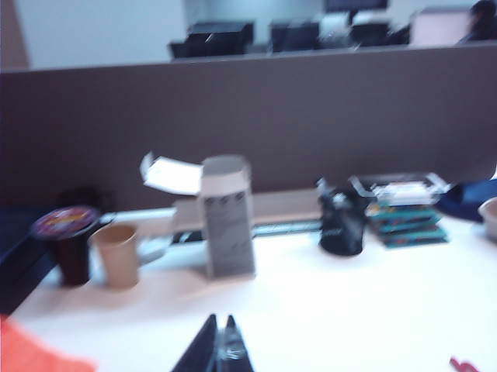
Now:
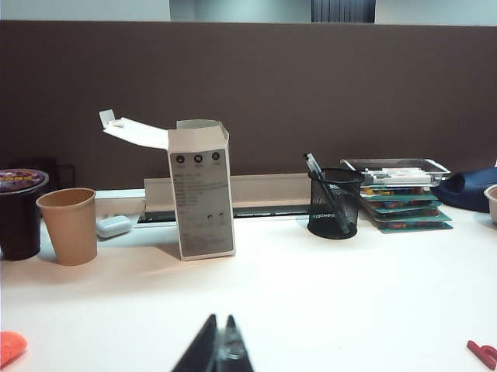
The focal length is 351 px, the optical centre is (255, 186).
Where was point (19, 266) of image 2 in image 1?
[78, 294]
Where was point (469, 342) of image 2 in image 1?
[451, 359]
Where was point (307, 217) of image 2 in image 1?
[319, 233]
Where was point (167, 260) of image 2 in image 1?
[199, 281]
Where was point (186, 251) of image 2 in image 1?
[215, 274]
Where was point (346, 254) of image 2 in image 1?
[354, 273]
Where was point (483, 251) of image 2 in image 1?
[476, 266]
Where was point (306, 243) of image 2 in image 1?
[318, 261]
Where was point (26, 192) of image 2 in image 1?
[80, 233]
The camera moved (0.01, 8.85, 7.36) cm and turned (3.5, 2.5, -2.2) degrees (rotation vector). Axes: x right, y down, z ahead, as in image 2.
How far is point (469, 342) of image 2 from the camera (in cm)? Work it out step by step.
Match in image 1: (451, 359)
Lens distortion: small
Without the rotation = (451, 359) rotated by (-3.5, -2.5, 2.2) degrees = (430, 389)
Shift in y = 389 − 342 = 47 px
Pixels from centre = 389 − 186 = 203 px
Depth = (focal length × move down − pixels from centre × move ahead) / shift = (351 × 8.85 − 203 × 7.36) / 47 = (3106.35 − 1494.08) / 47 = 1612.27 / 47 = 34.3 cm
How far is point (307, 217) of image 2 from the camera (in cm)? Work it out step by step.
Match in image 1: (319, 233)
Lens distortion: small
Without the rotation = (319, 233) rotated by (-3.5, -2.5, 2.2) degrees = (302, 257)
Shift in y = 257 − 217 = 40 px
Pixels from centre = 257 − 186 = 71 px
Depth = (focal length × move down − pixels from centre × move ahead) / shift = (351 × 8.85 − 71 × 7.36) / 40 = (3106.35 − 522.56) / 40 = 2583.79 / 40 = 64.6 cm
